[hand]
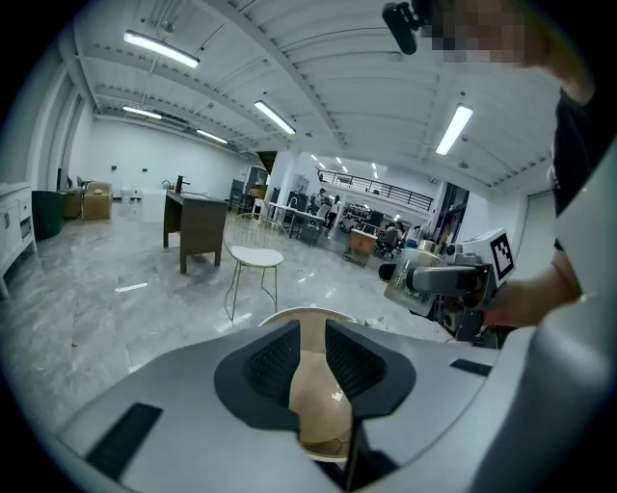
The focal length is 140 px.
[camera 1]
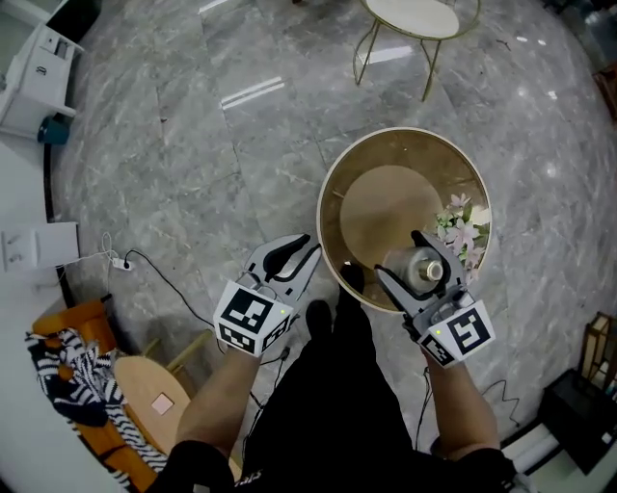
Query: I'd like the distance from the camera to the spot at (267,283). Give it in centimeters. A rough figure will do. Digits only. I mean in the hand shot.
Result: 163
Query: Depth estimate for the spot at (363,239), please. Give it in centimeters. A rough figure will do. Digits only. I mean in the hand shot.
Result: 329
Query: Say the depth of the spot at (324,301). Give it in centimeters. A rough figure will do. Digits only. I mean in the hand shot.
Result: 165
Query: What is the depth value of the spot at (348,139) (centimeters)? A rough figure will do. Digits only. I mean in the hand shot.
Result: 316
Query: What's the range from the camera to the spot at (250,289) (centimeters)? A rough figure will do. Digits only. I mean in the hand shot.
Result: 142
